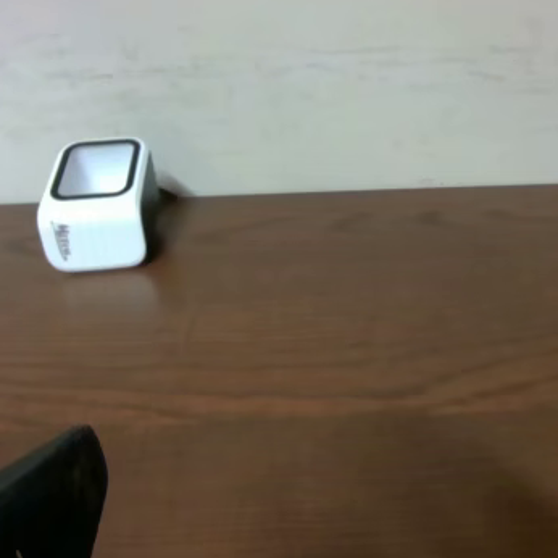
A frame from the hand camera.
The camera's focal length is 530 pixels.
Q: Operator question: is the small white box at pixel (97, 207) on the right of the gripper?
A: no
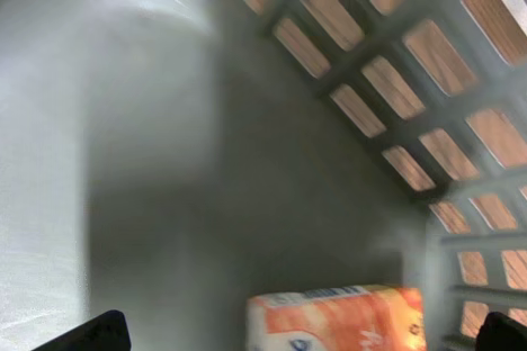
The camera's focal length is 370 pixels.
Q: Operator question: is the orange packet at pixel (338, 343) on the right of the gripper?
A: yes
